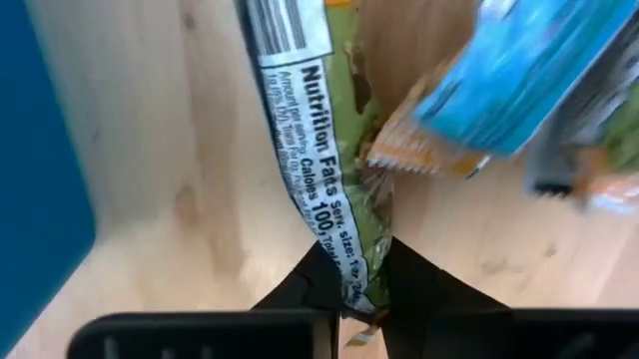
distance from camera to the blue bar at [519, 69]:
7 centimetres
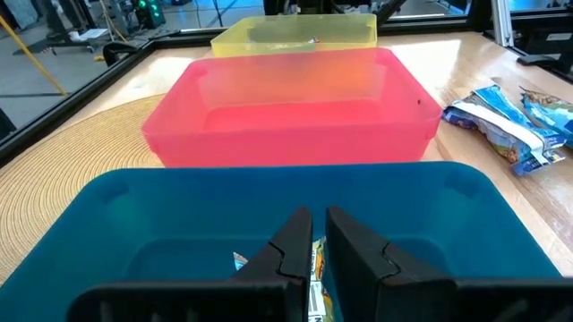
distance from camera to the spot at [228, 77]:
39 centimetres
